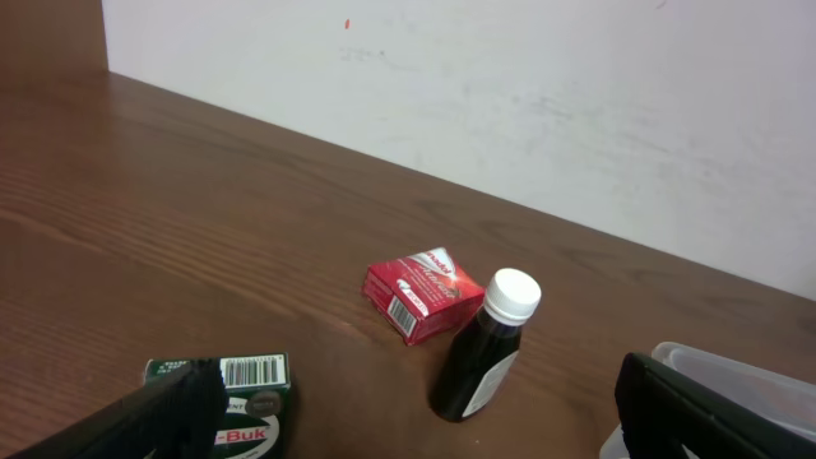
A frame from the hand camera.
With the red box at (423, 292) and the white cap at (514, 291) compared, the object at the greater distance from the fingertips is the red box.
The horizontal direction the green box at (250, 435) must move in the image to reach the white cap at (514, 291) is right.
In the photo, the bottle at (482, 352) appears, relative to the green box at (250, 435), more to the right.
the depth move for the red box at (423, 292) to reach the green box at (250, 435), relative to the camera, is closer
